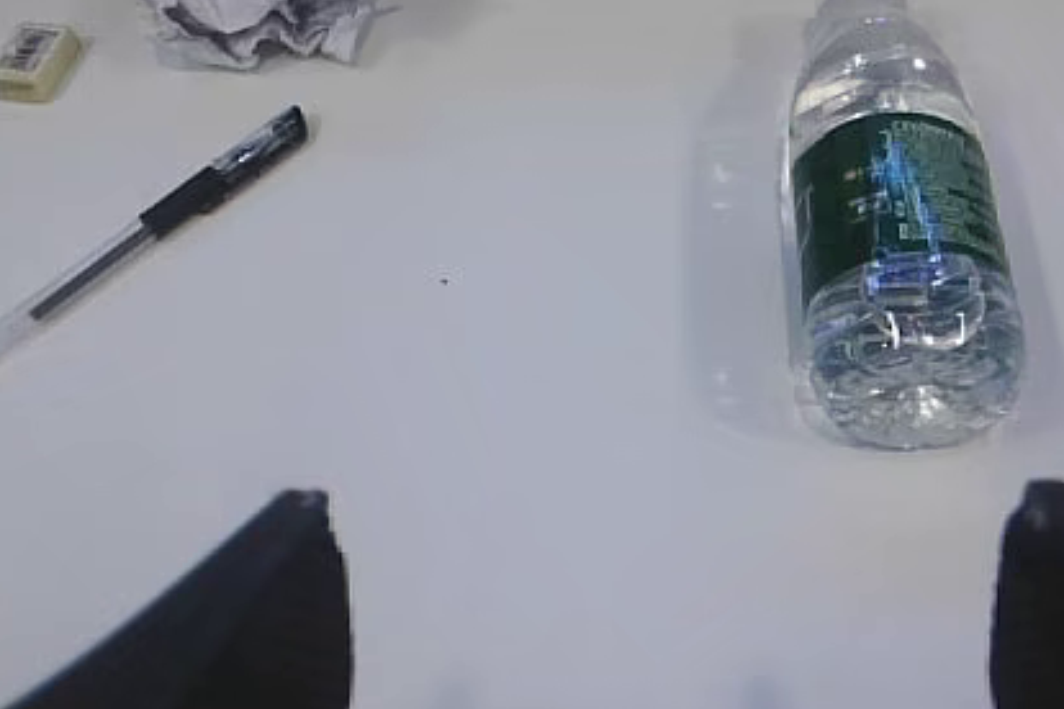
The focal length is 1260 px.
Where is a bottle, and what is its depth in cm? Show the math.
Position in the image: (913, 345)
Endpoints: (795, 220), (992, 202)
Size in the image = sqrt((992 - 795)^2 + (220 - 202)^2) = 198 px
Real size: about 5.7 cm
Distance = focal length * real size / size in the image = 1260 * 5.7 / 198 = 36.3 cm
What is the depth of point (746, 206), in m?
0.432
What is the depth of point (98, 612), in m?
0.355
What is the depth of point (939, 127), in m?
0.373
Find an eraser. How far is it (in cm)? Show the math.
Position in the image: (39, 55)
Endpoints: (9, 99), (59, 27)
Size in the image = sqrt((59 - 9)^2 + (99 - 27)^2) = 88 px
Real size: about 3.3 cm
Distance = focal length * real size / size in the image = 1260 * 3.3 / 88 = 47.2 cm
